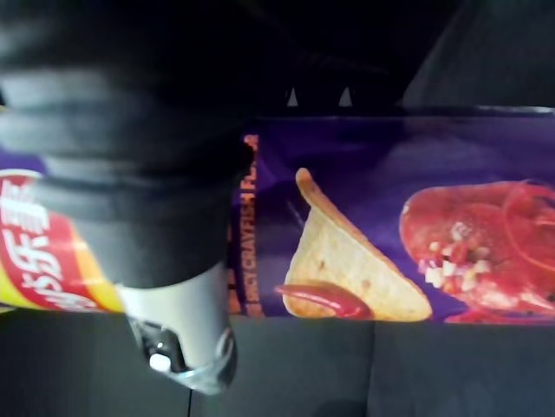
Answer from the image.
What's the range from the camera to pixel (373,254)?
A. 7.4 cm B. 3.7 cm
A
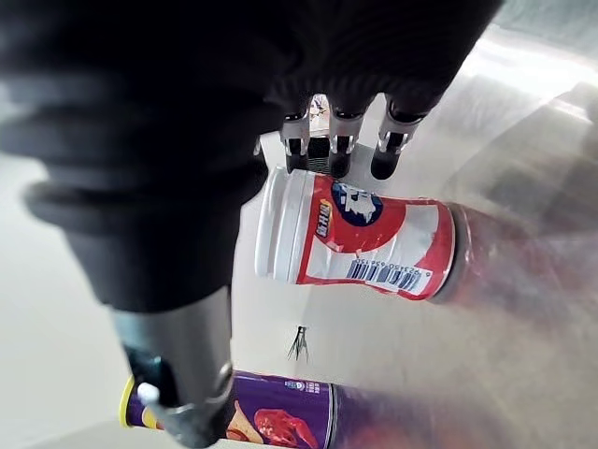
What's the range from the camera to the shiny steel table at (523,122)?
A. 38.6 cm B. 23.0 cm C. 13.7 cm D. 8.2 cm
C
